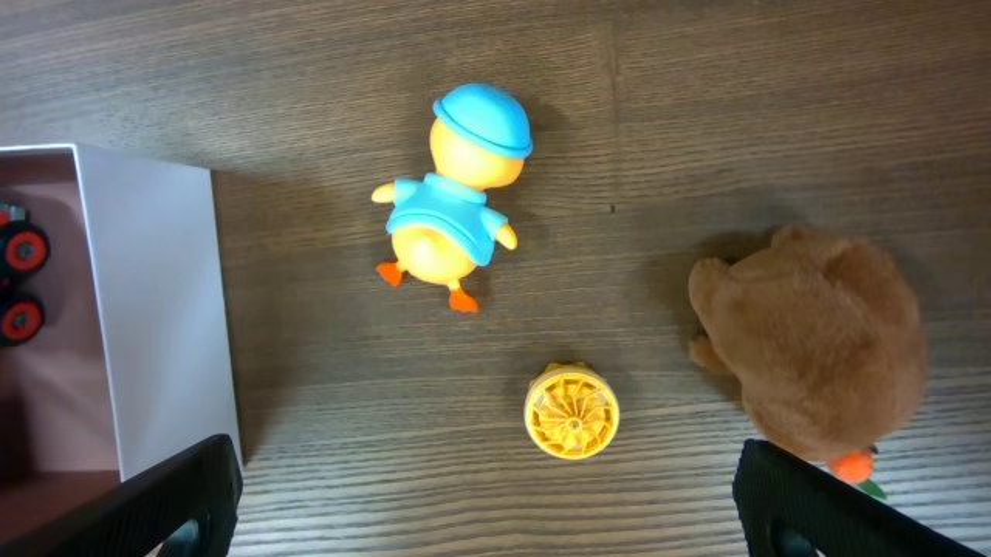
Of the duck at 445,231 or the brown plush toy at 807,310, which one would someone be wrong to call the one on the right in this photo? The duck
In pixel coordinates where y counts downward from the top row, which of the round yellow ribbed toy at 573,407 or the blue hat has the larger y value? The round yellow ribbed toy
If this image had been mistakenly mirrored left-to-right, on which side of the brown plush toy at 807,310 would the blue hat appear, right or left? Right
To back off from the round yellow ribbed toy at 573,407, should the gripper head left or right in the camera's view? Left
